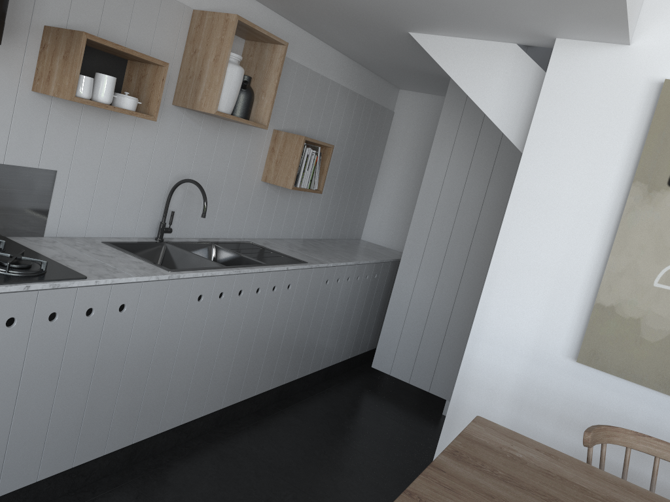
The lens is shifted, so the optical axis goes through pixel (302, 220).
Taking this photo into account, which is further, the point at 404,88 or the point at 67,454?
the point at 404,88

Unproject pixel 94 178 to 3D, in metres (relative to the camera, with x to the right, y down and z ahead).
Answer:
(-0.96, -0.19, 2.67)

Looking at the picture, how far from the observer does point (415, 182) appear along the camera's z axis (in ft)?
16.7

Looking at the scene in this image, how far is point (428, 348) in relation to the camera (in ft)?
13.4

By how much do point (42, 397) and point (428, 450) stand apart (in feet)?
7.54

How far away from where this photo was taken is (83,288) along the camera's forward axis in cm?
206

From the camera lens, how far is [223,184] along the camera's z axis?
11.3 ft

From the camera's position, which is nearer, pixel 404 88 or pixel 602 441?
pixel 602 441

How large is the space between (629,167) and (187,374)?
215 centimetres

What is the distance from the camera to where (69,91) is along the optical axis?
218 centimetres

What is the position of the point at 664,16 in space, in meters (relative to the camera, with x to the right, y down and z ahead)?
(1.50, -0.84, 2.39)

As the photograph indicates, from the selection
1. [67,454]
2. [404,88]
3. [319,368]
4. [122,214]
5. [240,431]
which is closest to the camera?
[67,454]

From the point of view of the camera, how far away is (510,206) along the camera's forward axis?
8.79ft

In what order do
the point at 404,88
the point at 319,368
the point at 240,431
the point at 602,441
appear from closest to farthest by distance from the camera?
the point at 602,441
the point at 240,431
the point at 319,368
the point at 404,88

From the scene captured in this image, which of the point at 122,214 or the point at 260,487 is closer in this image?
the point at 260,487

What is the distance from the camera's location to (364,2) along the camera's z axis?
9.18ft

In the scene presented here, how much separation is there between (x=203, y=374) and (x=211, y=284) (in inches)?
19.0

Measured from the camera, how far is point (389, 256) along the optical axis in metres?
4.66

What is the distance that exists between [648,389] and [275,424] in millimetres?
1868

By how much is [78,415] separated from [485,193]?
2866mm

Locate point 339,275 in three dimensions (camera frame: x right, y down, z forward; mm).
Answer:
(249, 366, 3806)

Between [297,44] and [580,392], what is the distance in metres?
2.56

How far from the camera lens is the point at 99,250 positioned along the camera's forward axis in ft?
8.34
